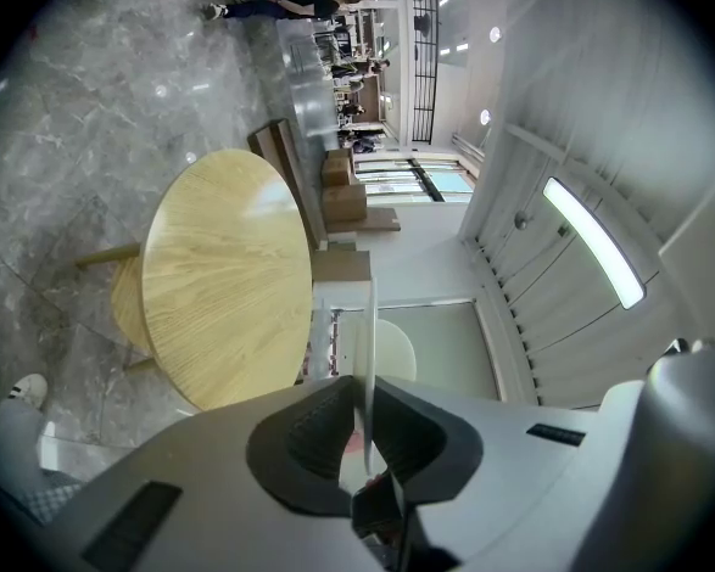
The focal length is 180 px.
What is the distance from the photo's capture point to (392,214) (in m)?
3.066

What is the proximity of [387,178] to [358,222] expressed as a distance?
9.891ft

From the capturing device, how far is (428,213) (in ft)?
10.802

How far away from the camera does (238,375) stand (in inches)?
10.32

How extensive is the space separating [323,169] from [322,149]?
0.561m

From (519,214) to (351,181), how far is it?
2.459 meters

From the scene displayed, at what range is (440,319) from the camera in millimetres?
2335

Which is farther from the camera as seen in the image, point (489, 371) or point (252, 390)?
point (489, 371)

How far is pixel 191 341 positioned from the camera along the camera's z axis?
0.182 m

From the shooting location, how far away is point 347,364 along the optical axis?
6.815ft

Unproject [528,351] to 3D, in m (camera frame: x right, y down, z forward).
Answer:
(2.068, 0.790, 1.675)

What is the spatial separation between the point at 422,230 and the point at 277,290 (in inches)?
122.44

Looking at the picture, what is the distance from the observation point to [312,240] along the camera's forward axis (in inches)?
103.92

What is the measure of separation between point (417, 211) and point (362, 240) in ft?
4.353

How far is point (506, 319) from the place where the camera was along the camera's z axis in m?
1.977

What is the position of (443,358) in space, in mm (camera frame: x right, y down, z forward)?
(1073, 903, 2069)

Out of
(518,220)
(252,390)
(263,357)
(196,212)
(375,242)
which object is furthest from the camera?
(375,242)

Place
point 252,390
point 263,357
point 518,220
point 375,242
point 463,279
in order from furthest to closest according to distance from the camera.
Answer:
point 375,242
point 463,279
point 518,220
point 263,357
point 252,390

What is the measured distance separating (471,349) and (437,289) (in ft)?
3.098

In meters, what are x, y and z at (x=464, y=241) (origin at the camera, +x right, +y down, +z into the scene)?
(1.834, -0.769, 2.843)

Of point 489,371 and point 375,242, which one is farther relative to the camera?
point 375,242

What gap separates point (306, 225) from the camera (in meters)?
2.407
